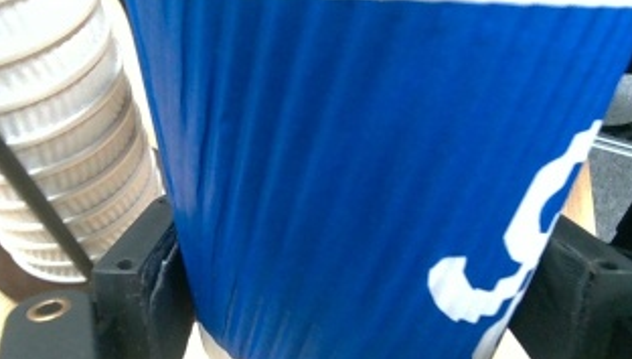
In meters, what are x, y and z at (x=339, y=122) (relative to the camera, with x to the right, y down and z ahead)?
(0.002, -0.006, 0.045)

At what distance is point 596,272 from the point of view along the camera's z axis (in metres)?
0.066

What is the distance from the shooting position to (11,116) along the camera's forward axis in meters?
0.128

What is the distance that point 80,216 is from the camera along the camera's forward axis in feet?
0.550

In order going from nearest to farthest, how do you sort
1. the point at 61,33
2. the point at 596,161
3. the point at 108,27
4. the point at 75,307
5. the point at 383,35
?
the point at 383,35
the point at 75,307
the point at 61,33
the point at 108,27
the point at 596,161

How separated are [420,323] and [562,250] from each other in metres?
0.031

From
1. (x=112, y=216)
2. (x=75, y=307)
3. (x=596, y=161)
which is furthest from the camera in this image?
(x=596, y=161)

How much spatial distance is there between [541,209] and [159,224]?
0.062 meters

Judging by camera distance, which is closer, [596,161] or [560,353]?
[560,353]

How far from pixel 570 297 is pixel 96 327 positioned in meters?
0.073

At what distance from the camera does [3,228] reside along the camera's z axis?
0.167 m

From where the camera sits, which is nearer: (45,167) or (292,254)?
(292,254)

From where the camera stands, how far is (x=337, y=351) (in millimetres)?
62

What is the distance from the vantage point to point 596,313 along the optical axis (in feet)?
0.223

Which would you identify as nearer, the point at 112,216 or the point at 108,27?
the point at 108,27

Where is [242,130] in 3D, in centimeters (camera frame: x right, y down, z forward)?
(-0.8, -0.5, 4.7)

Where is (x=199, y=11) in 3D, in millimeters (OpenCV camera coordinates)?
(-11, -16, 42)

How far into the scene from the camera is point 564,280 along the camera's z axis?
2.85 inches

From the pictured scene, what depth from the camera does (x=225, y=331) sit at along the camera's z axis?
0.221 ft

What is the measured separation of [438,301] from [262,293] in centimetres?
2.3

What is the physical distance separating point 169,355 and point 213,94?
50mm

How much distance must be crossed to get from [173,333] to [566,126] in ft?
0.217

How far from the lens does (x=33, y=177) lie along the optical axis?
14.4 cm
